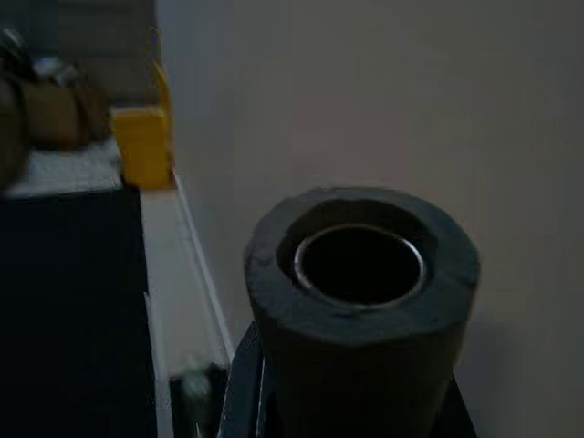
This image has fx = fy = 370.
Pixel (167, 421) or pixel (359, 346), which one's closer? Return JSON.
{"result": "pixel (359, 346)"}
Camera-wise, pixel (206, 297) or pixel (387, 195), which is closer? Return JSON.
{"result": "pixel (387, 195)"}
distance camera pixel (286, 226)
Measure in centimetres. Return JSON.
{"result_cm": 6.5}
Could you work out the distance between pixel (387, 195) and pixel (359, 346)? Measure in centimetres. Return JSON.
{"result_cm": 2.8}
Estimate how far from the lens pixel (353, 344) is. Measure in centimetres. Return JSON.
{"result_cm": 6.9}
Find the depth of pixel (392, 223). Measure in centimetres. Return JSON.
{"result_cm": 6.8}
